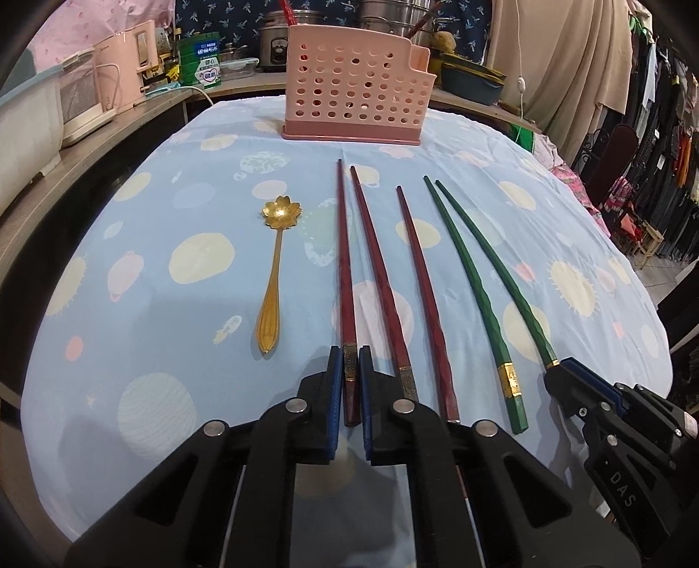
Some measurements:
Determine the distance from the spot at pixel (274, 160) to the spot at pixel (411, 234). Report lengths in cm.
16.1 centimeters
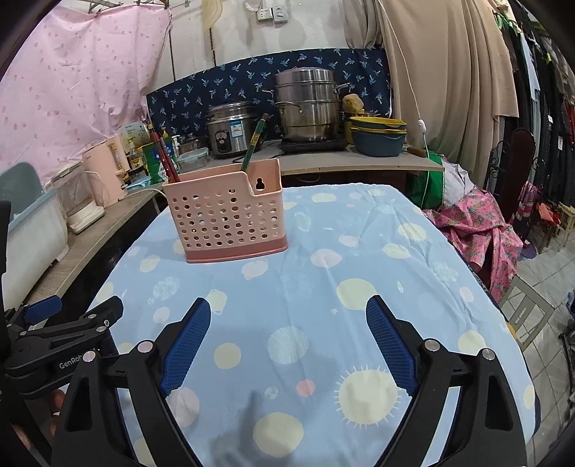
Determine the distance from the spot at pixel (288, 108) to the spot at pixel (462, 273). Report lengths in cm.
81.3 centimeters
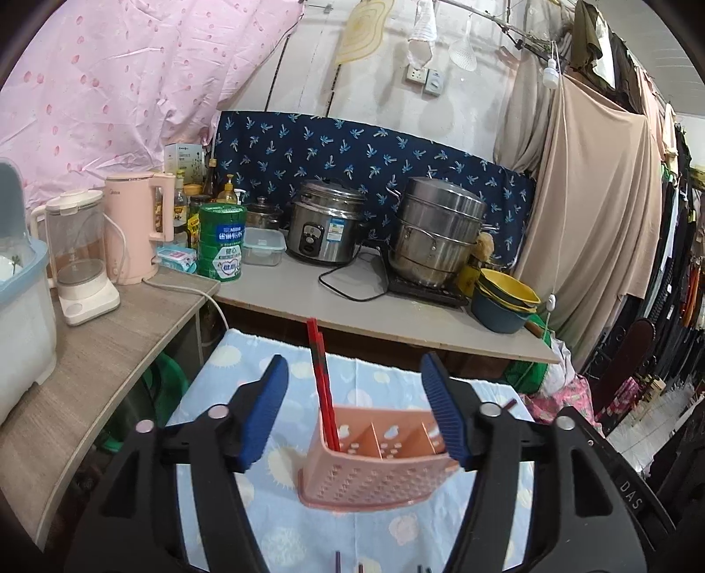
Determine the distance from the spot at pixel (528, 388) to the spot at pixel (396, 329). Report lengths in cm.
65.7 centimeters
